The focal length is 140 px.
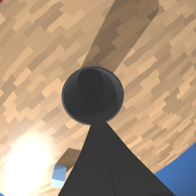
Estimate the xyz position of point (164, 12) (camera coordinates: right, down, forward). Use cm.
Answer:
(16.3, -19.7, 25.3)

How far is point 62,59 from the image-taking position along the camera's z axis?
0.271 meters

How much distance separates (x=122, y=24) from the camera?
258mm

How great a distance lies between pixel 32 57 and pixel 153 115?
32.7 centimetres

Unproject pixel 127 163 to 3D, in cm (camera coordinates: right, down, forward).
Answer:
(1.5, 3.2, 6.0)

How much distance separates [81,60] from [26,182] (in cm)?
47.6

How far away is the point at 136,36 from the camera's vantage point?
10.57 inches

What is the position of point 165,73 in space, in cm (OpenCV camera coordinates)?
(16.5, -5.6, 30.3)

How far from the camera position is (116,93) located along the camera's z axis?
0.211 meters

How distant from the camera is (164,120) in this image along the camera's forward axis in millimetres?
347

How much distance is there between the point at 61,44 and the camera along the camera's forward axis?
26.1 cm

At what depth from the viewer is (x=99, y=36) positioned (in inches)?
10.36

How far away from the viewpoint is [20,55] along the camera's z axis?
258 millimetres

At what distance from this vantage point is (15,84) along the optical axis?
278 millimetres

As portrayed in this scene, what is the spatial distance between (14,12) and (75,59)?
0.186 meters
